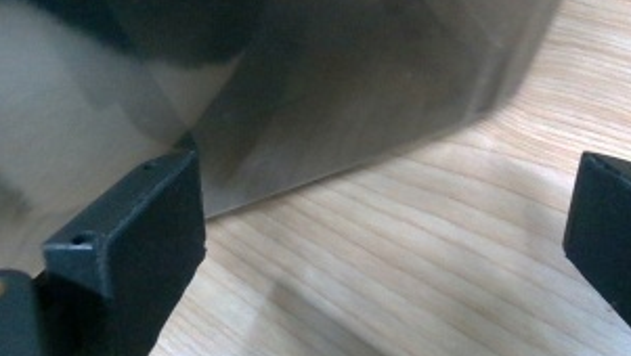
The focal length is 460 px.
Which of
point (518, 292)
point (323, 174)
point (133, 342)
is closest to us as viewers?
point (133, 342)

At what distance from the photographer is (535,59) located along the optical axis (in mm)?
149

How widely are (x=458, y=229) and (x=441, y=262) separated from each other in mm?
11

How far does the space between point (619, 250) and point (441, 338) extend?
0.159 ft

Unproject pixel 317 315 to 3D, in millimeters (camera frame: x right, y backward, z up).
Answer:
(1, -119, -35)

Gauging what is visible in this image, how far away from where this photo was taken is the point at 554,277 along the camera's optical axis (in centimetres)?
11.4

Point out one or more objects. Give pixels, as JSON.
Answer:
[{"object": "box wall", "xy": [315, 61]}]

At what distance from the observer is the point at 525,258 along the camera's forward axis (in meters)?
0.117

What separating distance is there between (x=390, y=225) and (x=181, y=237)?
6.3 cm

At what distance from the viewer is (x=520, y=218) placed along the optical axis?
12.3 cm

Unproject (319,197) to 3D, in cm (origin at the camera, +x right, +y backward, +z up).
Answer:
(0.1, -13.6, -0.6)

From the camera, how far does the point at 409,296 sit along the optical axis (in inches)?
4.63

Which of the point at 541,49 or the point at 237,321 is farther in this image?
the point at 541,49

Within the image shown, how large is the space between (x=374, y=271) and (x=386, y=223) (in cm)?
1.4

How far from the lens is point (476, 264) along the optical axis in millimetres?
119

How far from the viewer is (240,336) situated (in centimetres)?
12.0

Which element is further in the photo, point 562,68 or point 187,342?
point 562,68

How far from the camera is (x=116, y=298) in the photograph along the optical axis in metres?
0.065
